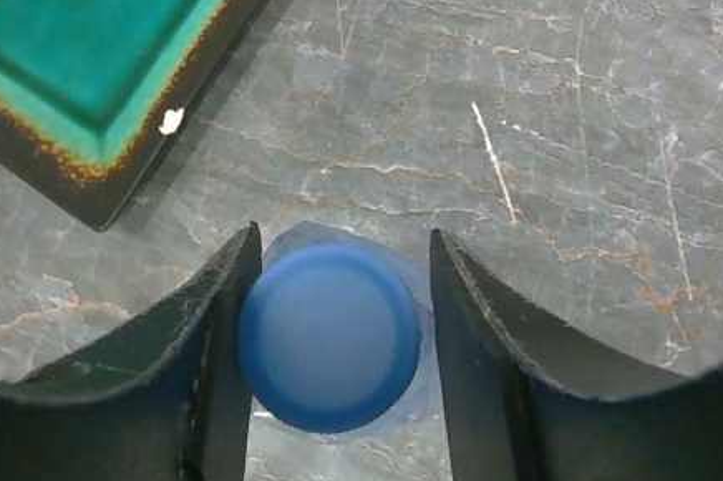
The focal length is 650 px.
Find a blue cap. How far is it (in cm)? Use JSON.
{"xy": [329, 324], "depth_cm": 11.1}
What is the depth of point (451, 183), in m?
0.336
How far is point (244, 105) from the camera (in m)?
0.363
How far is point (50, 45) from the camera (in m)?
0.378
